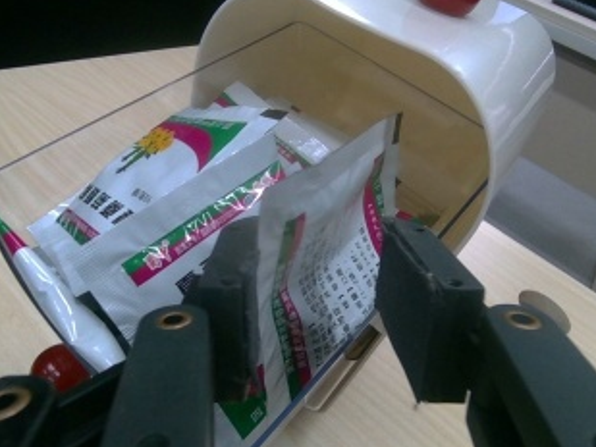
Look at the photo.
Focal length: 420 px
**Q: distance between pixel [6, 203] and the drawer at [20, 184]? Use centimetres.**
About 0.8 cm

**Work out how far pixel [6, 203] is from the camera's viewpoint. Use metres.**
About 0.138 m

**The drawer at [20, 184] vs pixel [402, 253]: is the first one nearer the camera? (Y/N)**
N

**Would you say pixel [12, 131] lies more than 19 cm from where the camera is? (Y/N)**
Y

